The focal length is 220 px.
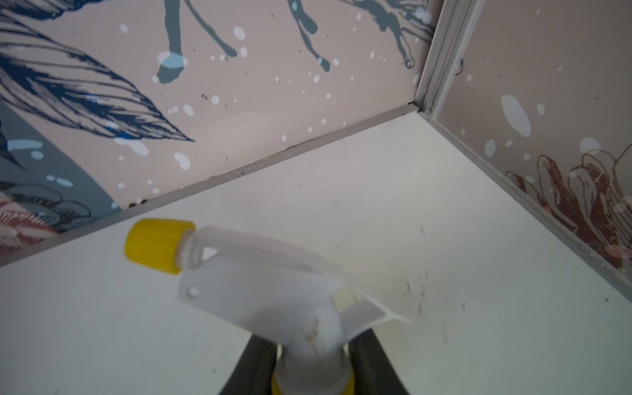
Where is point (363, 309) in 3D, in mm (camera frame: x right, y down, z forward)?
(18, 41, 84)

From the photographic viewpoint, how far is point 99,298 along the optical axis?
25.5 centimetres

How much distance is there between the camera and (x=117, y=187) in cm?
33.3

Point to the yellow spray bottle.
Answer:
(240,274)

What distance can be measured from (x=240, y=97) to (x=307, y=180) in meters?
0.153

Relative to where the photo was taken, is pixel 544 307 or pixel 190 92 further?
pixel 190 92

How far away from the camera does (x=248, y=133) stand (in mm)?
369

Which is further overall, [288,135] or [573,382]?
[288,135]

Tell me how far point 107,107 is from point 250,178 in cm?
18.8

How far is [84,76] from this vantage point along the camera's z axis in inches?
9.73

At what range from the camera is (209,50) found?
0.281m

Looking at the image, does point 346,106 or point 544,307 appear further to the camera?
point 346,106

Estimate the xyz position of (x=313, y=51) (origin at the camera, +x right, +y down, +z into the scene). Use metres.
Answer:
(-0.005, -0.203, 0.335)

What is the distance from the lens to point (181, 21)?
0.829ft

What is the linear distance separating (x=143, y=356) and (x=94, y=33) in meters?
0.312

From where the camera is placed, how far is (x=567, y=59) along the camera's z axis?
0.262m

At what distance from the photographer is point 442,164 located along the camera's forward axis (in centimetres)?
34.1
